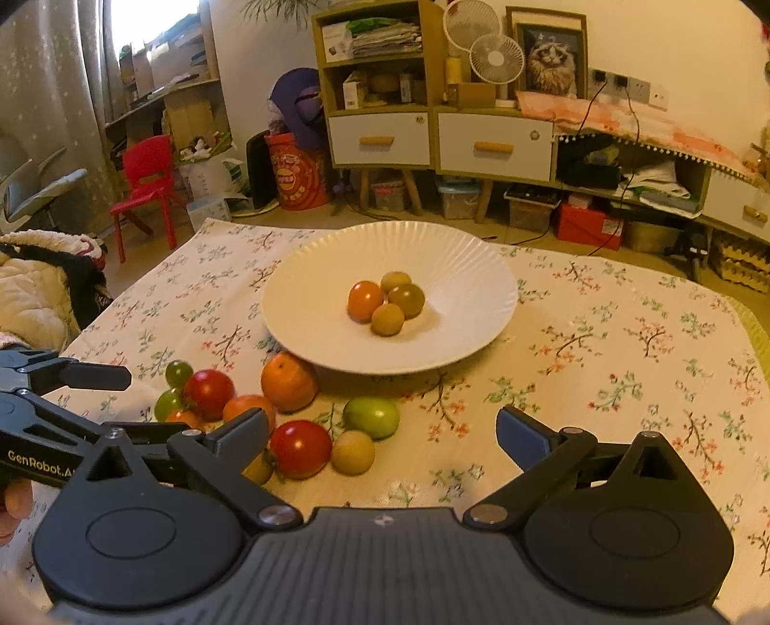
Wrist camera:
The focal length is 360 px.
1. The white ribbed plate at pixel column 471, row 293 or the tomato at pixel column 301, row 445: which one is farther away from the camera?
white ribbed plate
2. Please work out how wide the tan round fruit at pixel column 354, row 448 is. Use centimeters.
2.5
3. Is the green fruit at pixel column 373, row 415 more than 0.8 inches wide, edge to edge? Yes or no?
Yes.
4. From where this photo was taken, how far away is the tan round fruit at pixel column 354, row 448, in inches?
7.9
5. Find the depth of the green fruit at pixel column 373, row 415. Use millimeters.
216
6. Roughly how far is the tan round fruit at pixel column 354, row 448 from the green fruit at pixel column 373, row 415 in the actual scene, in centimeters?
2.5
